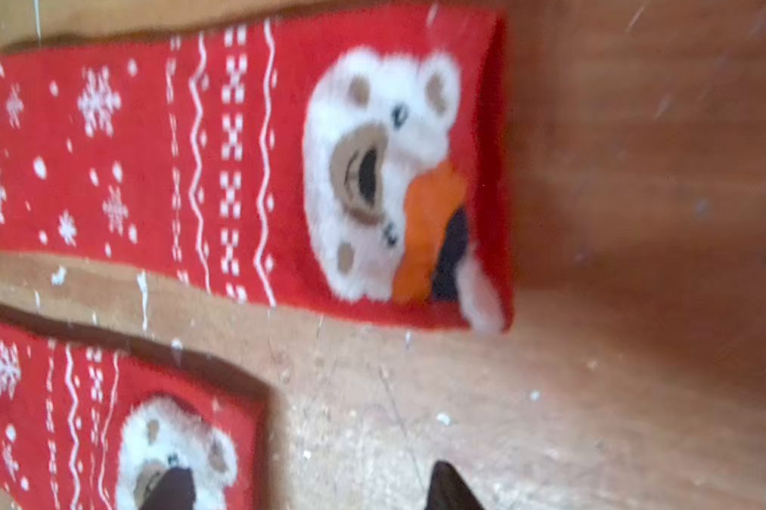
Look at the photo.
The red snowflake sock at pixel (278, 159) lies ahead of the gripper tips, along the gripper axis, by 8.4 centimeters.
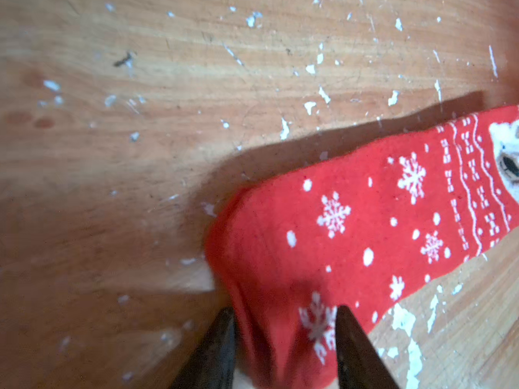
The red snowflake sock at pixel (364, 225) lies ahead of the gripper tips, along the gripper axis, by 3.5 centimeters.
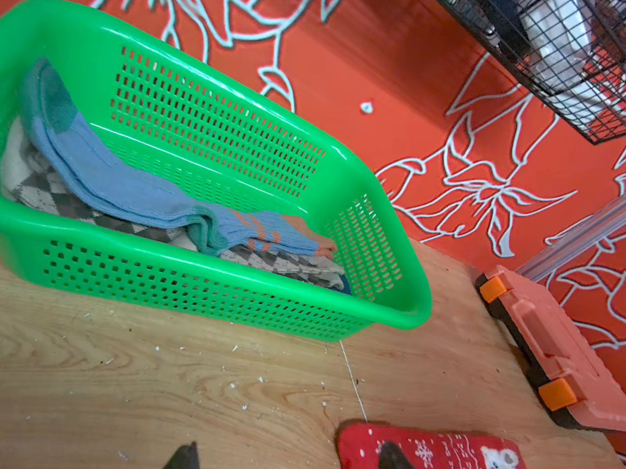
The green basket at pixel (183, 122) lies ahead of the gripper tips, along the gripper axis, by 34.0 centimeters.
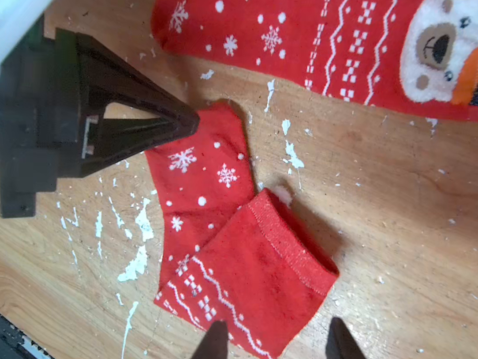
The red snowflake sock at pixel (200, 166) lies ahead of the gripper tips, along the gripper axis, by 13.4 centimeters.
